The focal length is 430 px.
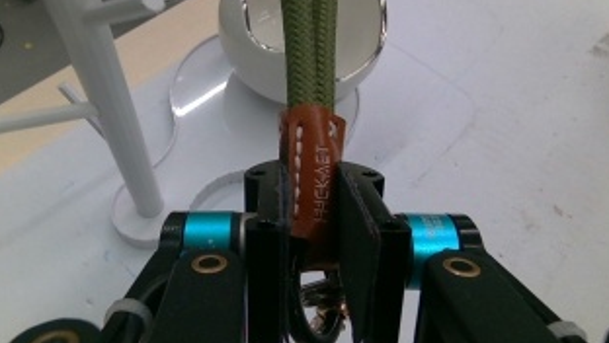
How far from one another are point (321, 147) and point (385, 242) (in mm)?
33

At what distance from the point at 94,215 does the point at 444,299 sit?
0.995 feet

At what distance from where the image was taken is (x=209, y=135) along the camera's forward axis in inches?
13.65

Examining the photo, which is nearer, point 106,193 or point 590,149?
point 106,193

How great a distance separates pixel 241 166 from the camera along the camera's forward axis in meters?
0.334

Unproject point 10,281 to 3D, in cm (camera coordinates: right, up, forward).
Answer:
(-20.5, -7.7, 27.7)

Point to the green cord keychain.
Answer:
[309,168]

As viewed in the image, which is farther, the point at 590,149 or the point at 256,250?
the point at 590,149

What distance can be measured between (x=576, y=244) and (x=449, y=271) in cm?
34.7

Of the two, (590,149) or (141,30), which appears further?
(141,30)

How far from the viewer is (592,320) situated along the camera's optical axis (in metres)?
0.325

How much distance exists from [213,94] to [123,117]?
0.168 m

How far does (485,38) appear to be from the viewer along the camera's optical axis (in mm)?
473

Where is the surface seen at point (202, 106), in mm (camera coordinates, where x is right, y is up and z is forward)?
(-89, 57, 361)

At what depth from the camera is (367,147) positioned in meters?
0.377

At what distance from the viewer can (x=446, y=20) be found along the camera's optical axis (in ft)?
1.576

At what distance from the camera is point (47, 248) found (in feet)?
0.958

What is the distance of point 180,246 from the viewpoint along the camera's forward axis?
0.268 ft
